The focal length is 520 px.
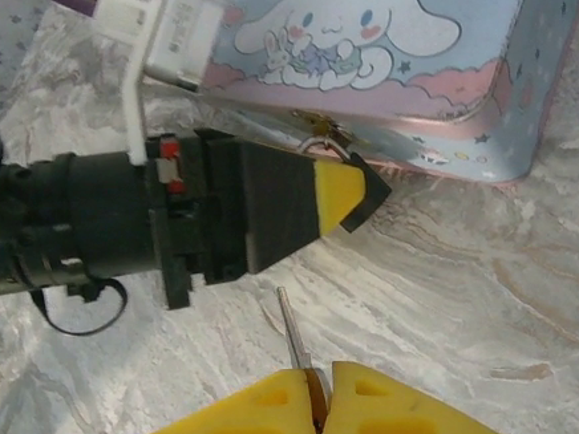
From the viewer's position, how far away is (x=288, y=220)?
0.757 feet

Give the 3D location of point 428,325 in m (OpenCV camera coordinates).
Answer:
(0.065, 0.051, 0.243)

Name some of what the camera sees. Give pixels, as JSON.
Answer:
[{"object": "key", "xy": [295, 336]}]

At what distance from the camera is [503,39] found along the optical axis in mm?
183

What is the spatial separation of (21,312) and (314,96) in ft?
1.180

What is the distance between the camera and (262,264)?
232 mm

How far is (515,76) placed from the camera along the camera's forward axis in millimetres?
198

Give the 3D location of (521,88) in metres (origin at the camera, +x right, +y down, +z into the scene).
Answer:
(0.095, -0.053, 0.207)

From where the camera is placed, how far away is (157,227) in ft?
0.647

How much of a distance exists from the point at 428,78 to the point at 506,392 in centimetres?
13.3

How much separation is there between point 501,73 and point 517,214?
0.243 feet

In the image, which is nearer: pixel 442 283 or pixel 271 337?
pixel 442 283

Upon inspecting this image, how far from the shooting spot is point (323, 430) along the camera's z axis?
0.070 metres

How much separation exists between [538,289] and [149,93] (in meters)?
0.353

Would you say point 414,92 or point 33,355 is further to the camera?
point 33,355

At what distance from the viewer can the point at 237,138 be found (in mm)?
233

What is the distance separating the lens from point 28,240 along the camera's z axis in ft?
0.685

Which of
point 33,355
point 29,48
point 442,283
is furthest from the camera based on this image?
point 29,48
